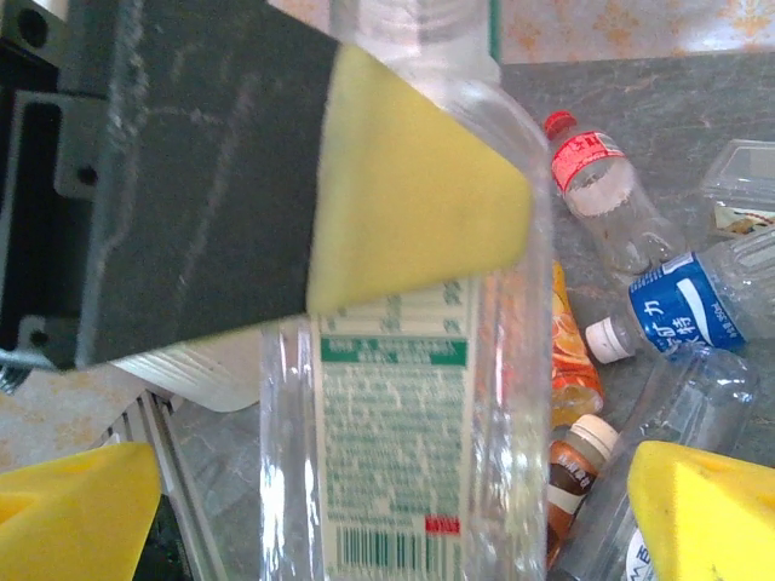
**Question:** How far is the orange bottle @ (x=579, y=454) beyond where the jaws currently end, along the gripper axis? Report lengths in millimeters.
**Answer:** approximately 152 mm

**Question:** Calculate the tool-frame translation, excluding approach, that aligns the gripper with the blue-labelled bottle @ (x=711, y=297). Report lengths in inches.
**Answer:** right by 7.6 in, down by 2.3 in

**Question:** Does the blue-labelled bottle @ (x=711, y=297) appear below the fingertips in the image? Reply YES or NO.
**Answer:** NO

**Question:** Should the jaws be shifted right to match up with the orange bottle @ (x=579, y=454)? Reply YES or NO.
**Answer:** YES

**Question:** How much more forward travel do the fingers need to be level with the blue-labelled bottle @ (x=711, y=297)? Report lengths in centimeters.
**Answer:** approximately 18.4 cm

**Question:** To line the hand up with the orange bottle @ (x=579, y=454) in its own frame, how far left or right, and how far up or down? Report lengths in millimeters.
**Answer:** right by 117 mm, down by 153 mm

